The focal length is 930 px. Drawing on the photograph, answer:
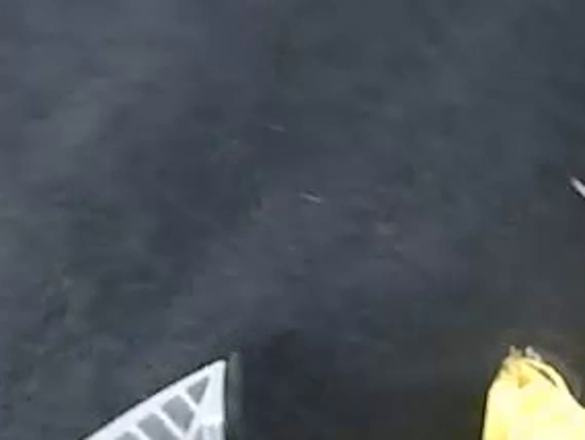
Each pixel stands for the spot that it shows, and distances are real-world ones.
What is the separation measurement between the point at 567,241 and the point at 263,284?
43mm

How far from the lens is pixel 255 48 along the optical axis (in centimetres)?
12.2

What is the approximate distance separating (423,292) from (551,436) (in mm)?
29

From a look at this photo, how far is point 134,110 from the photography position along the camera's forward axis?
122 millimetres

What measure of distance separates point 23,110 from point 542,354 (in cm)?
7.9

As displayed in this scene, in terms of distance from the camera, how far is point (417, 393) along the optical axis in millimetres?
132

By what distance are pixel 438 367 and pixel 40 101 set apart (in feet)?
0.21

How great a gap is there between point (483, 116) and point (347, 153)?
0.02 m

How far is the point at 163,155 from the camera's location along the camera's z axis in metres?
0.12

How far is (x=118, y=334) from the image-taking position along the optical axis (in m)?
0.13

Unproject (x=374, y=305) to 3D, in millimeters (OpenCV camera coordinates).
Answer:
(11, 12, 129)

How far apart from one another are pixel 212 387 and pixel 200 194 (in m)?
0.03

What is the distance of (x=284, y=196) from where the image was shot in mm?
126

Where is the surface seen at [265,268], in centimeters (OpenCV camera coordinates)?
(-0.4, 0.7, 12.7)

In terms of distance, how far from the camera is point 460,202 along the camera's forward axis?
0.13m

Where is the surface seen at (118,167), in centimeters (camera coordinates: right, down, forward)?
(-2.3, -0.7, 12.3)

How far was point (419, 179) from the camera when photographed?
127 millimetres

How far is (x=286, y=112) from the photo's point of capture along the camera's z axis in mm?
124
